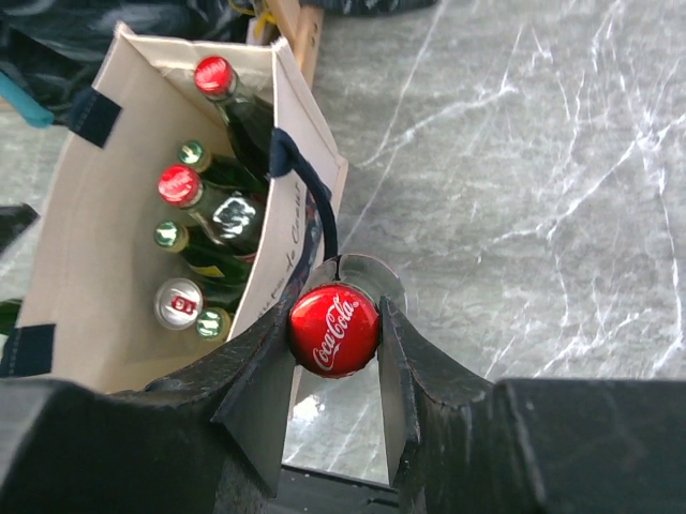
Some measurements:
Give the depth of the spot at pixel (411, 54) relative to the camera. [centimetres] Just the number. 57.1
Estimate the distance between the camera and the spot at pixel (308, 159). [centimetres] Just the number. 39.9
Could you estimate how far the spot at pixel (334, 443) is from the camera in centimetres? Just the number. 5.1
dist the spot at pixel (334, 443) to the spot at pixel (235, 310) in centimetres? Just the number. 40.0
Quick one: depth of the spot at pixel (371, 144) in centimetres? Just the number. 55.9
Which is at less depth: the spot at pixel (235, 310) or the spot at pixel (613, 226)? spot at pixel (235, 310)
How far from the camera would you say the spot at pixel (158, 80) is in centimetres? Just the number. 37.0
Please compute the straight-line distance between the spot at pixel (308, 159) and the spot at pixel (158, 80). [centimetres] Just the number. 14.8
